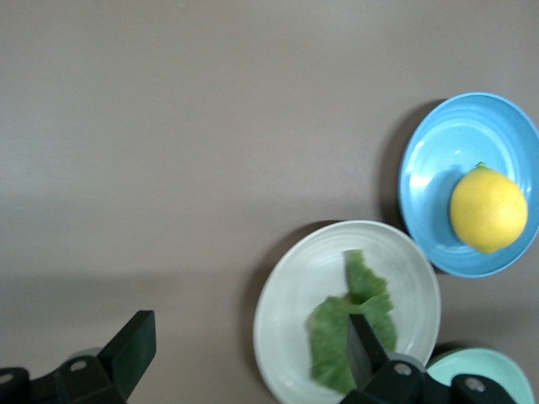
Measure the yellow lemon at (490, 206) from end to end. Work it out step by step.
Physical size ≈ 7.6 cm
Endpoints: (467, 245), (508, 178)
Size in pixels = √((508 - 467)² + (245 - 178)²) = 79 px
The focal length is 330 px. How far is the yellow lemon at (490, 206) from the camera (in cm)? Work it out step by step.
Depth = focal length × physical size / size in pixels = 330 × 7.6 / 79 = 31.7 cm
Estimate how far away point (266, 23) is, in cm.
30.5
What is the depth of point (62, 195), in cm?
26.6
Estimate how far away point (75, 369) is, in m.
0.102
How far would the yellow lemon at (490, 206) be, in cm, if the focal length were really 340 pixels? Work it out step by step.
Depth = focal length × physical size / size in pixels = 340 × 7.6 / 79 = 32.7 cm
